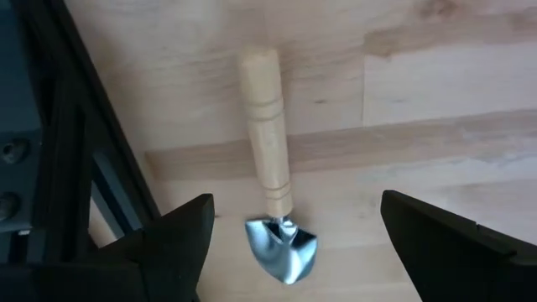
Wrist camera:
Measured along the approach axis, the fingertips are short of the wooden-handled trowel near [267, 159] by 5 cm.
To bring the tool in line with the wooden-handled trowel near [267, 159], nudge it left.
